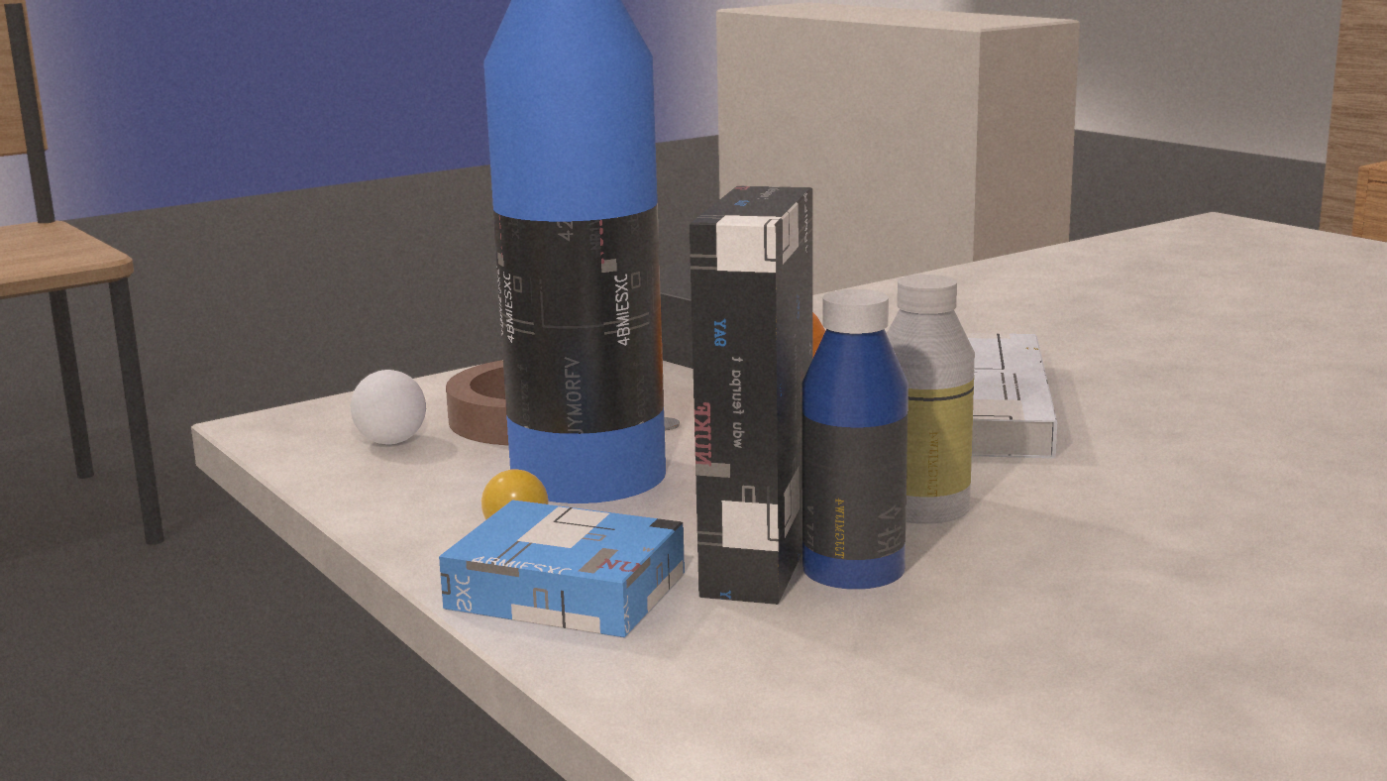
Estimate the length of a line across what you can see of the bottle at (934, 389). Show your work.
Real size ≈ 12.8 cm
Endpoints: (923, 275), (948, 520)
Size in pixels = √((948 - 923)² + (520 - 275)²) = 246 px
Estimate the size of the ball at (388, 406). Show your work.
Real size ≈ 4.3 cm
Endpoints: (351, 406), (425, 406)
Size in pixels = 425 - 351 = 74 px
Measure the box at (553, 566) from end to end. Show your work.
Real size ≈ 10.8 cm
Endpoints: (443, 552), (674, 582)
Size in pixels = √((674 - 443)² + (582 - 552)²) = 233 px
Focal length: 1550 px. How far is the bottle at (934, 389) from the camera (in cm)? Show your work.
Depth = focal length × real size / size in pixels = 1550 × 12.8 / 246 = 80.7 cm
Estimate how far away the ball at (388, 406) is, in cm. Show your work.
Depth = focal length × real size / size in pixels = 1550 × 4.3 / 74 = 90.1 cm
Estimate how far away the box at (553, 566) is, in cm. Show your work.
Depth = focal length × real size / size in pixels = 1550 × 10.8 / 233 = 71.8 cm
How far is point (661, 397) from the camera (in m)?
0.86
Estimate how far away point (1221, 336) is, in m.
1.11
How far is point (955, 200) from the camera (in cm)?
249.9
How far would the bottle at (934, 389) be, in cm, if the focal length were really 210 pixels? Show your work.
Depth = focal length × real size / size in pixels = 210 × 12.8 / 246 = 10.9 cm
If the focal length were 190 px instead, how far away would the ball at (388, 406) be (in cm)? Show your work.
Depth = focal length × real size / size in pixels = 190 × 4.3 / 74 = 11.0 cm
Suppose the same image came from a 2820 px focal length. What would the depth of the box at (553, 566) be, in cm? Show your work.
Depth = focal length × real size / size in pixels = 2820 × 10.8 / 233 = 130.7 cm
